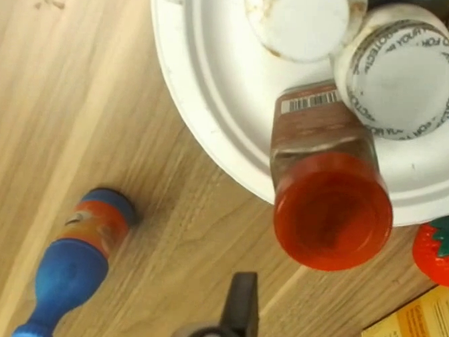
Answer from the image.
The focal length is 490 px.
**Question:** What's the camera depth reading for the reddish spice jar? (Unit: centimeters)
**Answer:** 17.2 cm

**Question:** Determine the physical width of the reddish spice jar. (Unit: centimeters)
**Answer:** 3.8 cm

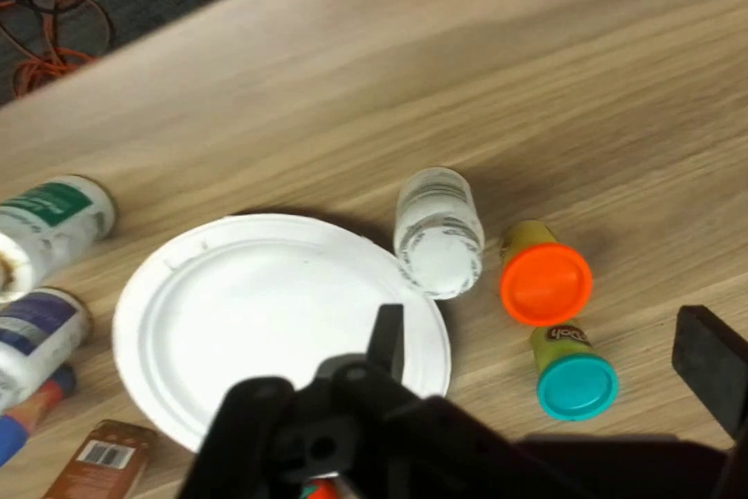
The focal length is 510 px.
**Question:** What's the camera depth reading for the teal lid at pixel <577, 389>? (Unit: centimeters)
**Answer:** 32.2 cm

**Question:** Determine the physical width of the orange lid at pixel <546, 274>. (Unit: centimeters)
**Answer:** 5.1 cm

